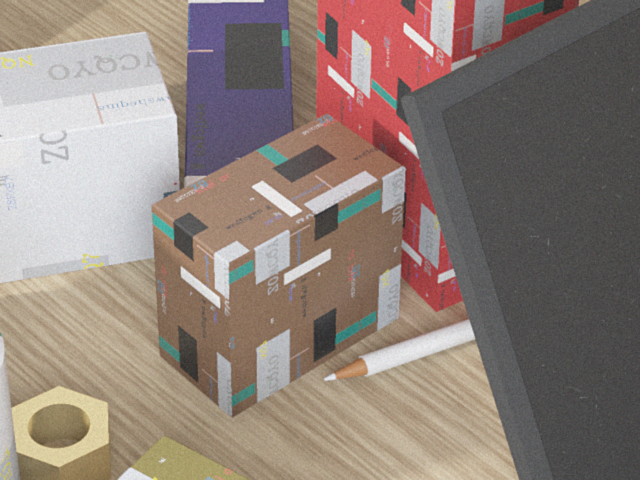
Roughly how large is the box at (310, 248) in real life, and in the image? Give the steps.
Real size ≈ 11.5 cm
Opposite edges: (158, 329), (403, 199)
Size in the image = √((403 − 158)² + (329 − 199)²) = 277 px
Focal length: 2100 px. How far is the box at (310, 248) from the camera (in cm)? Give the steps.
Distance = focal length × real size / size in the image = 2100 × 11.5 / 277 = 87.2 cm
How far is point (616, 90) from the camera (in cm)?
76.4
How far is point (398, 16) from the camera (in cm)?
84.5
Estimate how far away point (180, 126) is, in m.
1.007
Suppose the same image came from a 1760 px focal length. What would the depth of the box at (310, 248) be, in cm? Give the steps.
Distance = focal length × real size / size in the image = 1760 × 11.5 / 277 = 73.1 cm
